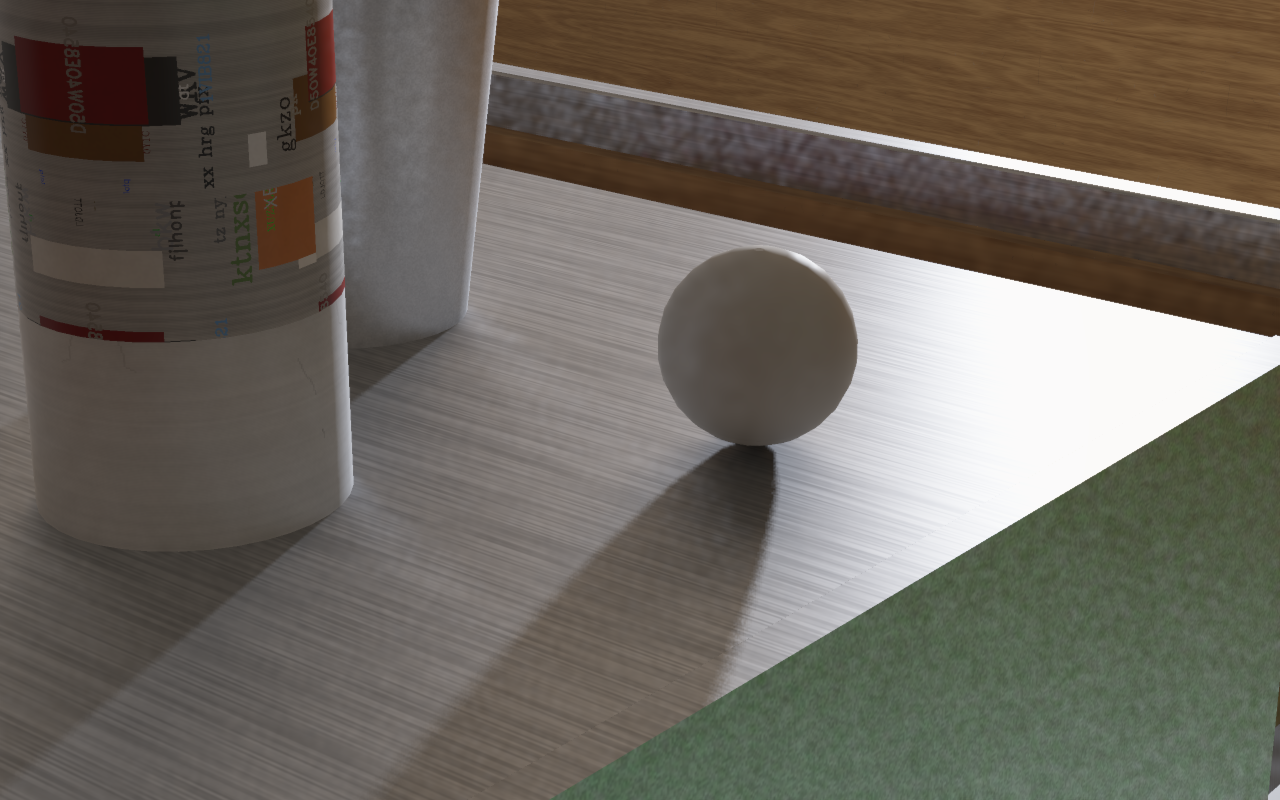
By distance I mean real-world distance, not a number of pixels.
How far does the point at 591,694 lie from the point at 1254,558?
0.215 m

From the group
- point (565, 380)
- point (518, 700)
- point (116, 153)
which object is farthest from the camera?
point (565, 380)

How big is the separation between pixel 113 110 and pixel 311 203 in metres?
0.040

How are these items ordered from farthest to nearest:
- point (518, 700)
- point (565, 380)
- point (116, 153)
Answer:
point (565, 380) → point (116, 153) → point (518, 700)

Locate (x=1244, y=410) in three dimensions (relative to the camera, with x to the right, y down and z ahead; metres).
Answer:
(0.130, 0.002, 0.525)

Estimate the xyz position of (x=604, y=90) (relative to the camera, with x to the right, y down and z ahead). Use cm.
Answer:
(-1.2, -10.5, 82.7)

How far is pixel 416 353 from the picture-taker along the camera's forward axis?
543 millimetres

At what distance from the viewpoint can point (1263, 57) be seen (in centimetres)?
352.4

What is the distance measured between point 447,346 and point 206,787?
19.9 centimetres

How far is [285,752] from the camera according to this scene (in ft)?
1.221

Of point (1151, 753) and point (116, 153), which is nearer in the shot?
point (116, 153)

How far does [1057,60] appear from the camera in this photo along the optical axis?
3.758 meters

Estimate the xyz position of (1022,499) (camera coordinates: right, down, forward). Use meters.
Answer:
(0.072, 0.019, 0.463)

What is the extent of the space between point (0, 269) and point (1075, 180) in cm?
31.0

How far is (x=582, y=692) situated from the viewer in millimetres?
390

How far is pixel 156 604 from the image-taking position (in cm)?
42.1

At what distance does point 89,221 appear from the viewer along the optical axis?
422 mm

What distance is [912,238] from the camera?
0.751 metres

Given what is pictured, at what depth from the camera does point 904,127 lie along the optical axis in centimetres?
398.7

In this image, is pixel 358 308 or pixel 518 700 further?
pixel 358 308

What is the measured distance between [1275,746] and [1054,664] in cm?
32.8

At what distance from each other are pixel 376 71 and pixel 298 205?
9.2 cm
